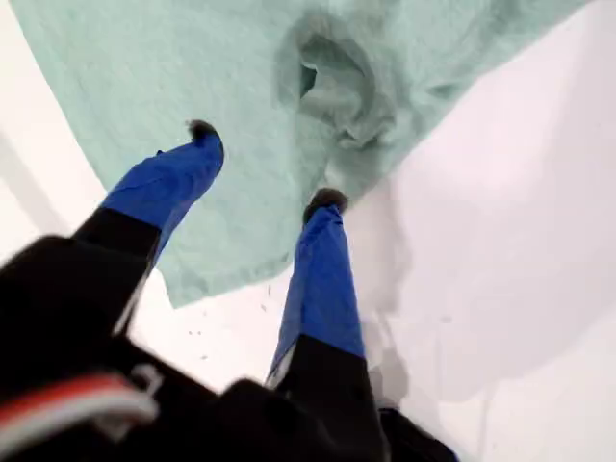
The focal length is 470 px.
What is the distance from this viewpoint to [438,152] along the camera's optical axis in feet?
0.89

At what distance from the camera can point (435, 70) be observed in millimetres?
242

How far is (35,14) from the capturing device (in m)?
0.31

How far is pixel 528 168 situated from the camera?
25.7 cm

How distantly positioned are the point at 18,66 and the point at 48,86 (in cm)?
2.5

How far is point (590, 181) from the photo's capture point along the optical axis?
24.9 cm

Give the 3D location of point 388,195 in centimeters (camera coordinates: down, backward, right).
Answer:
(-2.2, -29.9, 5.3)

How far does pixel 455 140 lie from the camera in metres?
0.26

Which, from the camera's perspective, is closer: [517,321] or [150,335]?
[517,321]

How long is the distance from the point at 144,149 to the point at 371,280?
18.4cm

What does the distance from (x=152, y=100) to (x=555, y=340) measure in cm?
30.0

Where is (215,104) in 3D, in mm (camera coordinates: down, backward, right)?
(-81, -303, -57)

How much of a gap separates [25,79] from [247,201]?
0.589 feet

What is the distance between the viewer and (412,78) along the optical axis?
248 mm

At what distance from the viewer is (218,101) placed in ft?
0.99

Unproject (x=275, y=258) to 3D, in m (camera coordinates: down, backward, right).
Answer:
(0.020, -0.349, -0.021)

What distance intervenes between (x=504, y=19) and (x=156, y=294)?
315 millimetres

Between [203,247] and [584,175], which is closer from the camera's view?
[584,175]

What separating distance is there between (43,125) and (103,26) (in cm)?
9.5

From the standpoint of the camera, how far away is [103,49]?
310mm

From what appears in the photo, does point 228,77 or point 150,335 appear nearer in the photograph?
point 228,77
